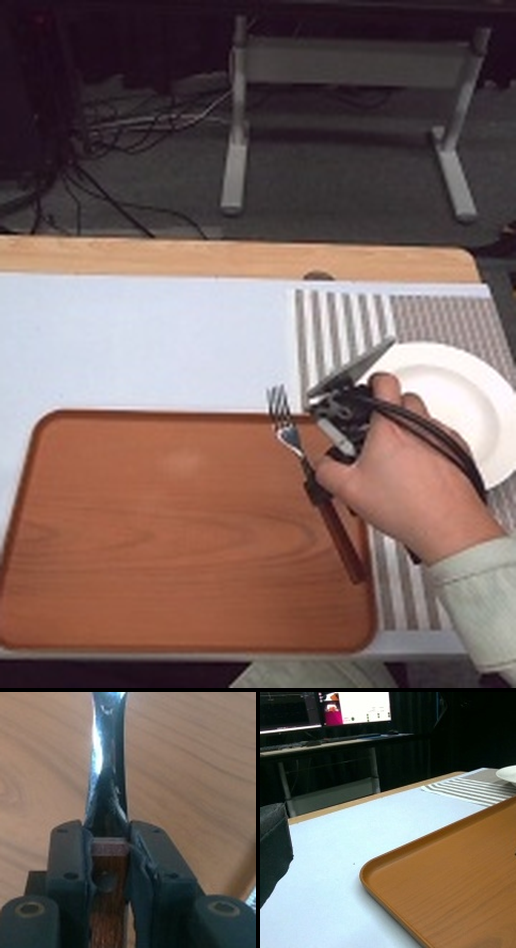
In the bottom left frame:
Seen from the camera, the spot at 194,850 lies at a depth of 0.188 meters.
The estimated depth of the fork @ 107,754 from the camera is 0.093 meters.
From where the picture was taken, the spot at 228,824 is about 0.187 meters away.
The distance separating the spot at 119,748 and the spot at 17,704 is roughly 0.122 meters.
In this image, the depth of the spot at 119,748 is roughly 0.094 meters.
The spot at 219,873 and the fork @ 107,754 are 0.115 meters apart.
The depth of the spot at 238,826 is 0.186 meters.
